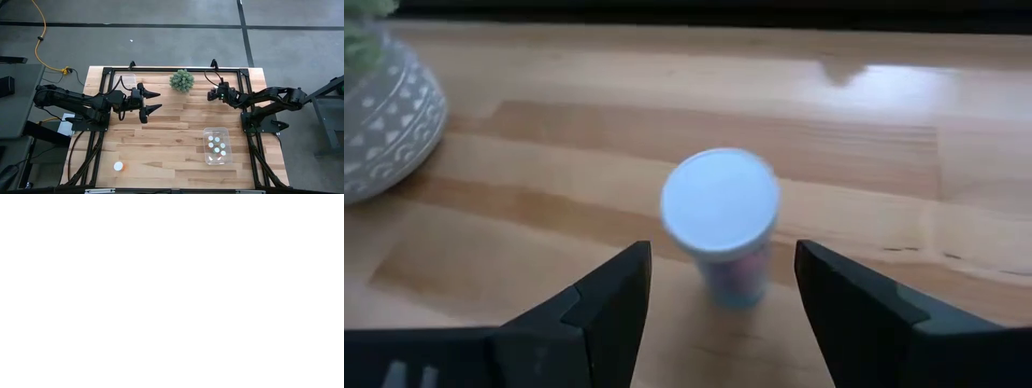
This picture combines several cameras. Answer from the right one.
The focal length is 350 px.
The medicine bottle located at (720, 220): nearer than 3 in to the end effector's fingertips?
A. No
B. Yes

B. Yes

